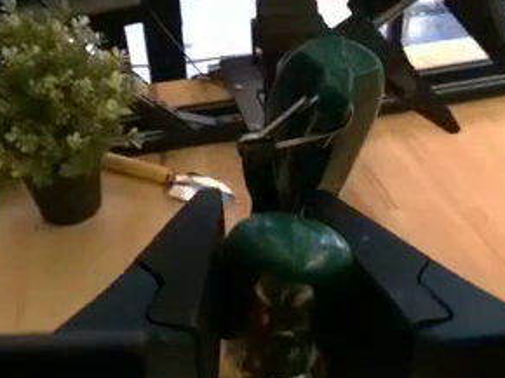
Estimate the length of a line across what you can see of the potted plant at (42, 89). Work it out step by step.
Real span ≈ 18.8 cm
Edges: (33, 197), (49, 11)
Apparent span = √((49 − 33)² + (197 − 11)²) = 187 px
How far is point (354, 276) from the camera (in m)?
0.074
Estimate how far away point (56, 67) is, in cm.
48.0
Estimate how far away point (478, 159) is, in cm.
62.8
